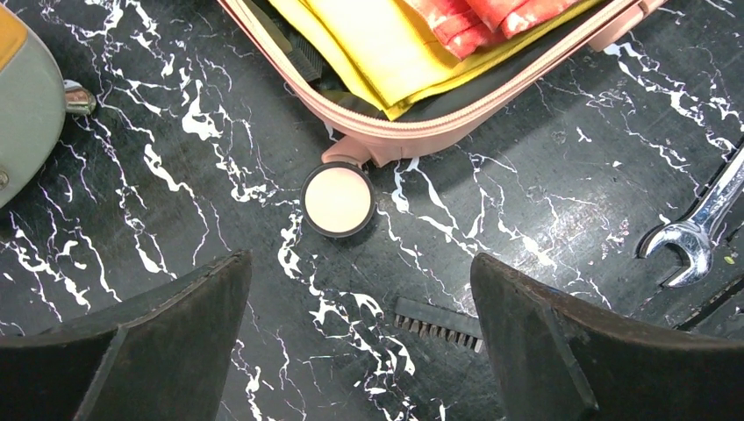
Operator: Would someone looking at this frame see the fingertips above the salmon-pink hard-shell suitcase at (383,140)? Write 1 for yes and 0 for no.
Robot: 0
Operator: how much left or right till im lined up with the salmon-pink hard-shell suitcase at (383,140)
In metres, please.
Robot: 0.013 to the right
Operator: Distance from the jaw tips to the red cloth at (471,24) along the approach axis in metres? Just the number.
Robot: 0.183
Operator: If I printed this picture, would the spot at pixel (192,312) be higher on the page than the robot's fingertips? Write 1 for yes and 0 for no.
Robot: 0
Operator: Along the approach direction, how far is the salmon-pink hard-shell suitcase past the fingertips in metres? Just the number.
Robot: 0.089
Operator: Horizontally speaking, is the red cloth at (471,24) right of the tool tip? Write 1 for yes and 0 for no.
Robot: 1
